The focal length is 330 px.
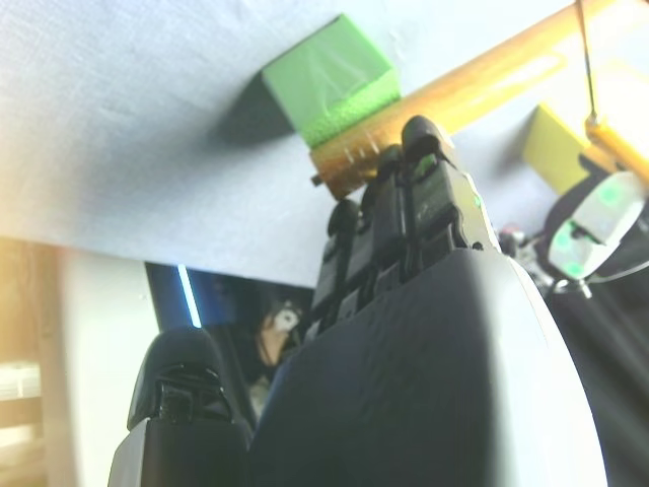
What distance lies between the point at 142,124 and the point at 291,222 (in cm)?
17.4

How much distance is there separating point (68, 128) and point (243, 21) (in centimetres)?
11.3

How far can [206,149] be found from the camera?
0.766 ft

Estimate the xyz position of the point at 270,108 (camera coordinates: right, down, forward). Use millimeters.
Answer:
(-53, -104, 230)

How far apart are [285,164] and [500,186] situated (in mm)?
368

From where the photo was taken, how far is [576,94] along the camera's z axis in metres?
0.364

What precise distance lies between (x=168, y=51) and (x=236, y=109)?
51 millimetres

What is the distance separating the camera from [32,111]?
0.541 ft

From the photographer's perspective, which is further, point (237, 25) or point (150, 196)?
point (150, 196)

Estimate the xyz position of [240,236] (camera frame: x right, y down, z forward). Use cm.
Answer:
(-10.7, -2.3, 33.5)

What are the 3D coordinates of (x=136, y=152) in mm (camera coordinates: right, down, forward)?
(-134, -68, 211)

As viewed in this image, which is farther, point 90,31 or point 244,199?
point 244,199

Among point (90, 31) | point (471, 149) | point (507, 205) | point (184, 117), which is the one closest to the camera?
point (90, 31)

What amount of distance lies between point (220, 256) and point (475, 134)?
0.304m

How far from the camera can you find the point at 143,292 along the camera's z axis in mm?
661

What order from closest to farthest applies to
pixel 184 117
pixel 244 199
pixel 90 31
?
pixel 90 31 < pixel 184 117 < pixel 244 199

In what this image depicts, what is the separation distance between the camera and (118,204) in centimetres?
23.6

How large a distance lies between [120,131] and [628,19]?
29.1 cm

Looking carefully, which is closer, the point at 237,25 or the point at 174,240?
the point at 237,25

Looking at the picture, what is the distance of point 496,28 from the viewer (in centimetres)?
26.2

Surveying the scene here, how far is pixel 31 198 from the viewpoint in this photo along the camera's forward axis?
0.663 feet

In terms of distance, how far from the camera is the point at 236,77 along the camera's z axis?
20.2 cm

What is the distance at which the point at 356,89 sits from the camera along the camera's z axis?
176 mm
